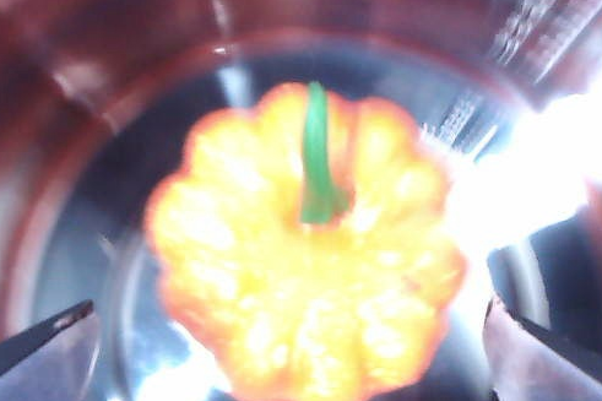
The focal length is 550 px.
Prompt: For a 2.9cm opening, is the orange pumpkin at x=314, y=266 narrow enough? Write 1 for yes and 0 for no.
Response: 0

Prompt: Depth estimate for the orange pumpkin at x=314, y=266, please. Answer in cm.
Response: 12.4

